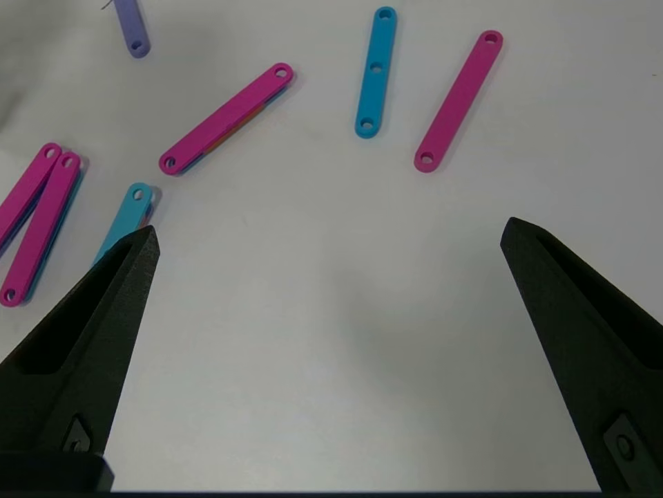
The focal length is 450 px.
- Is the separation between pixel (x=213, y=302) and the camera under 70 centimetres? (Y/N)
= Y
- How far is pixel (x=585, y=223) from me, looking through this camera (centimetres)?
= 30.8
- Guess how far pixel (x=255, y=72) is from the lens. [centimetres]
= 36.9
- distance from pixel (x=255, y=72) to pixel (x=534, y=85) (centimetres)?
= 21.5
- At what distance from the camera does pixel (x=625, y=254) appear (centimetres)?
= 29.9
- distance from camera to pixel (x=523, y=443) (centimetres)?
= 26.8
